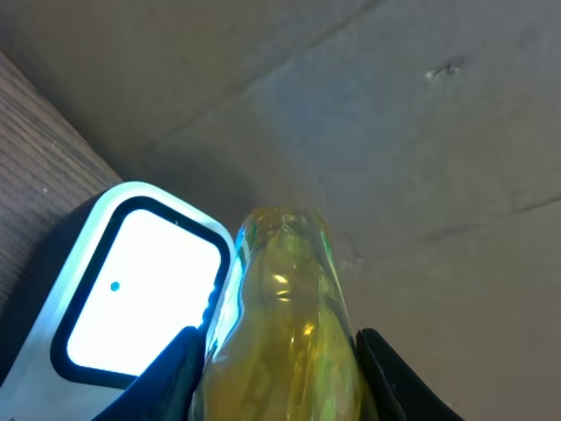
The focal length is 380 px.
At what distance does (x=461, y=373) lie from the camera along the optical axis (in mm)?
317

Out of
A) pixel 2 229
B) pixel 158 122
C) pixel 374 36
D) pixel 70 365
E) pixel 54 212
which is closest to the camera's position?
pixel 70 365

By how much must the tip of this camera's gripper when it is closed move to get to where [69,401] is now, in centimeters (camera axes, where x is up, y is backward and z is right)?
(-4.2, -5.8, -8.7)

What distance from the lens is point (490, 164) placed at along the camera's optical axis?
0.21 metres

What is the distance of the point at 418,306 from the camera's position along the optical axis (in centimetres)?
28.6

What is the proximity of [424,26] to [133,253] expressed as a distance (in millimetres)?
173

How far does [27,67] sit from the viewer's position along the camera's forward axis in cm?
24.9

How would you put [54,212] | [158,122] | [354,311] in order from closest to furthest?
[54,212]
[158,122]
[354,311]

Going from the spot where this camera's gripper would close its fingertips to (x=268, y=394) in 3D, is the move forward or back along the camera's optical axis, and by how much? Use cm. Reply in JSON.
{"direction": "back", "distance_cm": 2.8}

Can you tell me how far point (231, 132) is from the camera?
0.25m

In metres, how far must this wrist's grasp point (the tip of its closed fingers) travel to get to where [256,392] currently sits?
0.03

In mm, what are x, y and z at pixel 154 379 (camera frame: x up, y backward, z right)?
(-30, -68, -22)

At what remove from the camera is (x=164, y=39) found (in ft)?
0.73

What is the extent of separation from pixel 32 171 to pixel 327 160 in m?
0.18

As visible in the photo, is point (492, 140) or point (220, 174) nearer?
point (492, 140)

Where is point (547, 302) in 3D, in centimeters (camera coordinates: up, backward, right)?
(-6.2, -24.8, 18.0)

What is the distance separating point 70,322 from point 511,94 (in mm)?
226

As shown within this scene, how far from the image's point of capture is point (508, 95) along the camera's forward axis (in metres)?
0.18

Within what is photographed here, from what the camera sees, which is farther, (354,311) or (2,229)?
(354,311)

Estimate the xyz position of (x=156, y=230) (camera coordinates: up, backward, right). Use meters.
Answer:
(-0.010, -0.183, -0.059)

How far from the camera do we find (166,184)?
0.943 feet

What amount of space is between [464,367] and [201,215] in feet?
0.85

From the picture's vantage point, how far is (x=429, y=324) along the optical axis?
0.29 metres

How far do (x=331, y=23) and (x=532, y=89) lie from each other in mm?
103

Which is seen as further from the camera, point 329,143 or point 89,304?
point 329,143

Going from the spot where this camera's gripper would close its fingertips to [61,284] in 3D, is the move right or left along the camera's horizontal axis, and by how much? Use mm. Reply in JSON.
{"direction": "left", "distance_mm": 91}

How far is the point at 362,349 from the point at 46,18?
271mm
